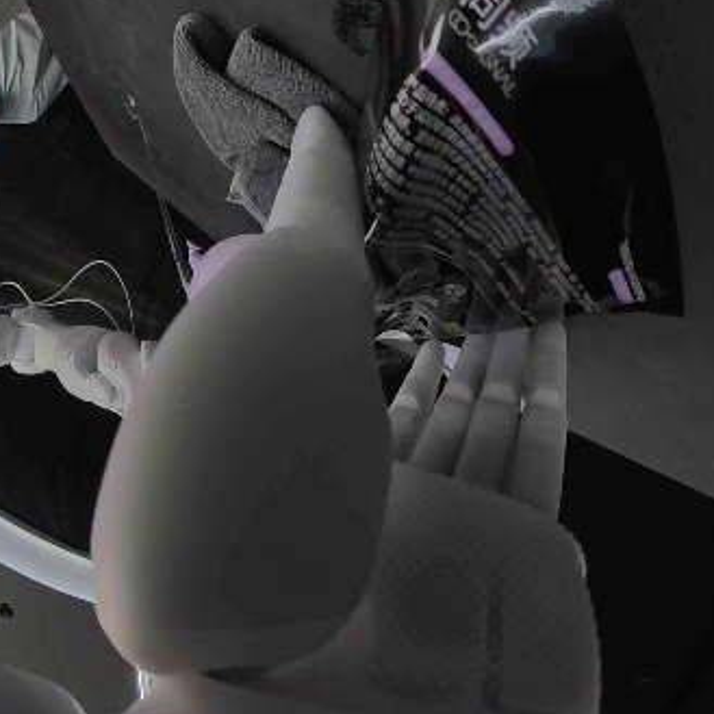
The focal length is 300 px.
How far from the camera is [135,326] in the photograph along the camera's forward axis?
1.043 metres

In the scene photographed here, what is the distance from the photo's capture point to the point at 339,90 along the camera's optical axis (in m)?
0.108

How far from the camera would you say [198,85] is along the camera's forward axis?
0.095 metres

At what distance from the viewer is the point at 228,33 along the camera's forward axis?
0.095m

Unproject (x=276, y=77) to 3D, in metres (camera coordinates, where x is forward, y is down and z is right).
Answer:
(0.100, -0.095, -0.033)

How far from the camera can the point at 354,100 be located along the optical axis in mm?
112

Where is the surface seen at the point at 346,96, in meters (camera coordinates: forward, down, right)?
(0.111, -0.093, -0.003)

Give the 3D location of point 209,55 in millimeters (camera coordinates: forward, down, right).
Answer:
(94, -109, -66)

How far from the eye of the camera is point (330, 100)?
111mm

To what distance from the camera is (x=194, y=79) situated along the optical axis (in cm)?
9.3

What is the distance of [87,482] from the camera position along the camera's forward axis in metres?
0.950

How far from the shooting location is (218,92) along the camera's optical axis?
0.099 m
